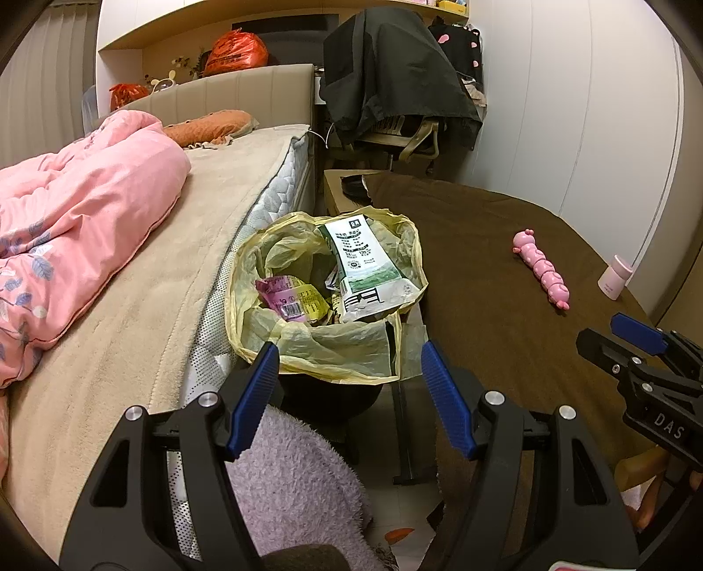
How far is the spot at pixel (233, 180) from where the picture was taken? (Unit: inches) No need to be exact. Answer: 20 in
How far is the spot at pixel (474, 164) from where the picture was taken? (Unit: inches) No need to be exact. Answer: 55 in
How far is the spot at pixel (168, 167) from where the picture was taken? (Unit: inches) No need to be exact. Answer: 14 in
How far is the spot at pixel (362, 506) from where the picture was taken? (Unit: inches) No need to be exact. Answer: 9 in
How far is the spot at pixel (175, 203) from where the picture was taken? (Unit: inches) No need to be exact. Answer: 17 in
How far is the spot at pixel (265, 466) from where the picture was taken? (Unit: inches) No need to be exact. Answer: 7 in
